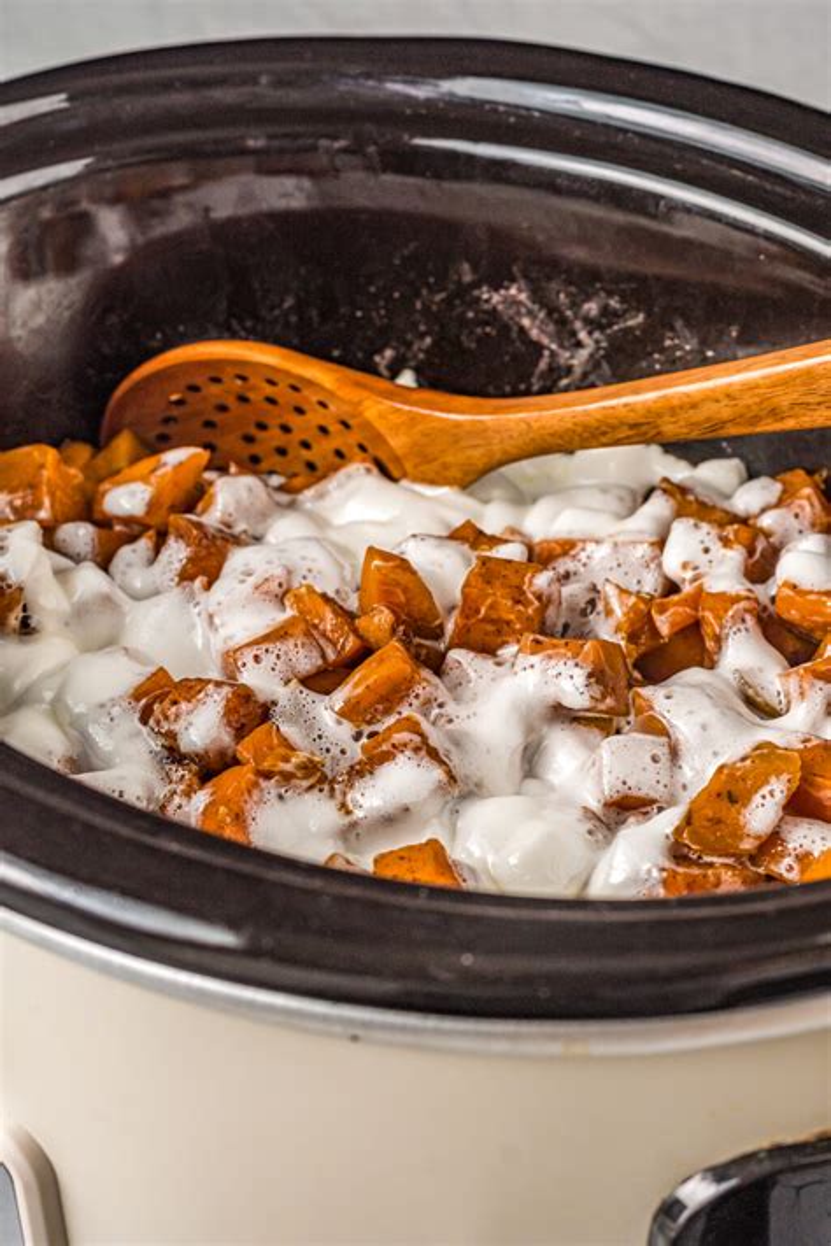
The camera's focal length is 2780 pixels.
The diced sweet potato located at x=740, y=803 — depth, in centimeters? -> 57.9 centimeters from the camera.
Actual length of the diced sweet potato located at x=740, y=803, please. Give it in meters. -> I make the diced sweet potato located at x=740, y=803 about 0.030 meters.
